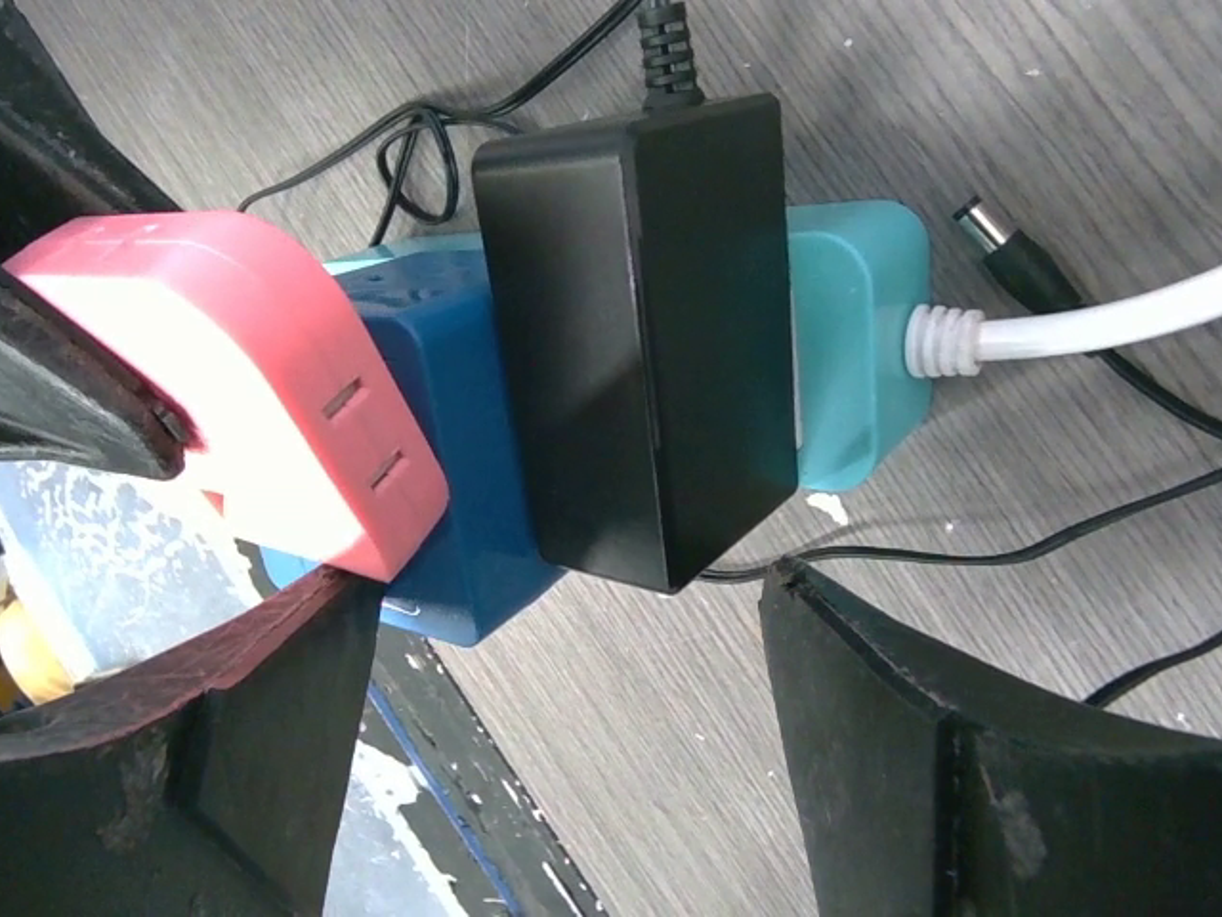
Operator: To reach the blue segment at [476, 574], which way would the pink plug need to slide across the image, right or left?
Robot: Right.
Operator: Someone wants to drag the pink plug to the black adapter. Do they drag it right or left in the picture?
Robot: Right.
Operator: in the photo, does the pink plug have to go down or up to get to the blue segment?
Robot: Down.
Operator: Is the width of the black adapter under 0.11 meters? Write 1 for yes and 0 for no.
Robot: 1
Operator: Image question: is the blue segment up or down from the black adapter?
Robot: Down.
